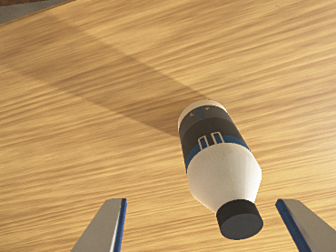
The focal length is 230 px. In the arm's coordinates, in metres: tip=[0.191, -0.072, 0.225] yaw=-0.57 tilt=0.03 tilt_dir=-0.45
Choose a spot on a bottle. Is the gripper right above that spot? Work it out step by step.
Bottle: at (221, 168)
Going straight down, the gripper lands at: (173, 82)
Gap right in the image ~ 0.029 m
Gap up in the image ~ -0.028 m
Image right, in the arm's axes = (cos(yaw), sin(yaw)) = (cos(-0.57), sin(-0.57)) = (0.842, -0.540)
Image up, in the arm's axes = (-sin(yaw), cos(yaw)) = (0.540, 0.842)
Move = gap right * image right + gap up * image up = 0.029 * (0.842, -0.540) + (-0.028) * (0.540, 0.842) = (0.009, -0.039) m
Target = tip + move = (0.191, -0.072) + (0.009, -0.039) = (0.200, -0.111) m
Distance to move = sqrt(0.009**2 + (-0.039)**2) = 0.040 m
Lined up (within 0.02 m)? 0.040 >= 0.02, so no
